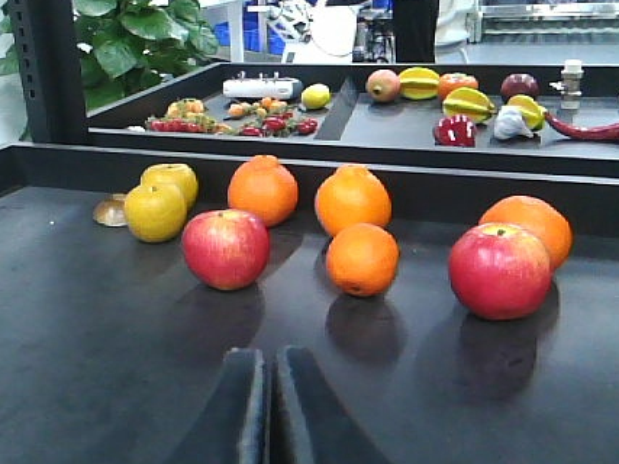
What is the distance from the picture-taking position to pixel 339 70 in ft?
5.730

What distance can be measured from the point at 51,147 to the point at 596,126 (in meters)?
0.938

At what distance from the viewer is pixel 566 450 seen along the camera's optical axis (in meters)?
0.539

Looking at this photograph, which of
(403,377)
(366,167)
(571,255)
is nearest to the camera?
(403,377)

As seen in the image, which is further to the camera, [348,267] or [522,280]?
[348,267]

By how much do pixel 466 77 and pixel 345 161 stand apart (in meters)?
0.611

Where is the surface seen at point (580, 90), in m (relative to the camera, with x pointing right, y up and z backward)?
(0.587, 0.308, -1.606)

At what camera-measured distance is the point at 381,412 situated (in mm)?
584

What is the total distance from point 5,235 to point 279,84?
839 mm

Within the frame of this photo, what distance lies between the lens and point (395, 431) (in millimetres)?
561

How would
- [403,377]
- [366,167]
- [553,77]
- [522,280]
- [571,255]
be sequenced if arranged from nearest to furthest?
[403,377]
[522,280]
[571,255]
[366,167]
[553,77]

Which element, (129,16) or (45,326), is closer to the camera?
(45,326)

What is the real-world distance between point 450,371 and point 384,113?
1003mm

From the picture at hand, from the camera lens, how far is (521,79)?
4.954 feet

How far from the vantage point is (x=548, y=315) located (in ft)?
2.392

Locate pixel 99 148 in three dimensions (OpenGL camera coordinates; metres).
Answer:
(-0.333, 0.132, -1.117)

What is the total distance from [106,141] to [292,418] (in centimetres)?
118.9

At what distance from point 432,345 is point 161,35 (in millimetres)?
1990

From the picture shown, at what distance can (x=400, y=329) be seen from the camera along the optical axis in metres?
0.707

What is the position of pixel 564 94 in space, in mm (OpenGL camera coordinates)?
(523, 283, -1519)

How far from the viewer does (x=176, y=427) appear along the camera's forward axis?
22.44 inches

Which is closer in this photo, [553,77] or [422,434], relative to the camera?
[422,434]

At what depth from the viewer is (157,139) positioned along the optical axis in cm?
118.9
